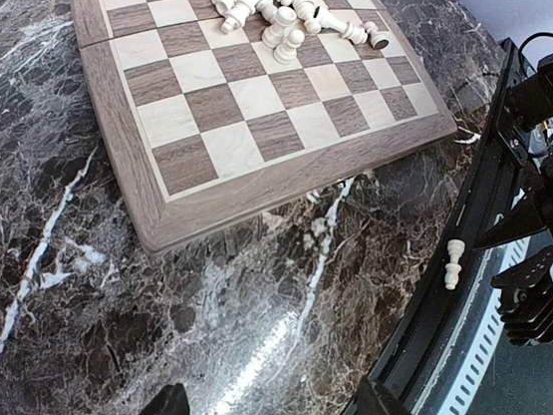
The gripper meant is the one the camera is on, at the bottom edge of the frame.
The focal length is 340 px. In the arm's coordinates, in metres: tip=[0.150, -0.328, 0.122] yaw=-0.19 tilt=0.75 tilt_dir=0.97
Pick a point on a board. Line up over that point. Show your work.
Board: at (220, 133)
Where the gripper would land: (207, 354)
Gap right in the picture: about 0.001 m
Gap up in the picture: about 0.129 m
Picture right, in the arm's axes = (cos(yaw), sin(yaw)) = (cos(-0.19), sin(-0.19)) = (0.982, -0.189)
Picture up, in the arm's axes = (-sin(yaw), cos(yaw)) = (0.189, 0.982)
Move = gap right * picture right + gap up * picture up = 0.001 * (0.982, -0.189) + 0.129 * (0.189, 0.982) = (0.025, 0.126) m
Target = tip + move = (0.150, -0.328) + (0.025, 0.126) = (0.175, -0.202) m
Distance to move = sqrt(0.025^2 + 0.126^2) = 0.128 m
Lined up to begin with (within 0.02 m)? 0.128 >= 0.02, so no
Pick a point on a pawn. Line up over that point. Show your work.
Pawn: at (285, 53)
Where the gripper would land: (207, 354)
Gap right in the picture: about 0.041 m
Gap up in the picture: about 0.196 m
Picture right, in the arm's axes = (cos(yaw), sin(yaw)) = (cos(-0.19), sin(-0.19)) = (0.982, -0.189)
Picture up, in the arm's axes = (-sin(yaw), cos(yaw)) = (0.189, 0.982)
Move = gap right * picture right + gap up * picture up = 0.041 * (0.982, -0.189) + 0.196 * (0.189, 0.982) = (0.077, 0.185) m
Target = tip + move = (0.150, -0.328) + (0.077, 0.185) = (0.227, -0.143) m
Distance to move = sqrt(0.077^2 + 0.185^2) = 0.200 m
Lined up to begin with (within 0.02 m)? 0.200 >= 0.02, so no
